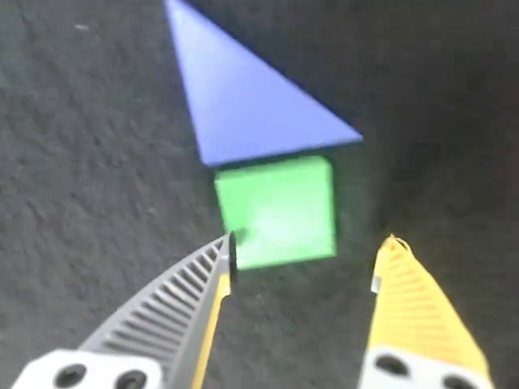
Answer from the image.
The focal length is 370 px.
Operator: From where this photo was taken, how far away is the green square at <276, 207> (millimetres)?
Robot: Roughly 125 mm
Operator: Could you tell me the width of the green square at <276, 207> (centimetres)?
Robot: Roughly 3.9 cm
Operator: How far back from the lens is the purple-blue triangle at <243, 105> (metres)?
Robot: Roughly 0.112 m
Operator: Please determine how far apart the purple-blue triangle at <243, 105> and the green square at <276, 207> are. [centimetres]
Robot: Roughly 3.6 cm
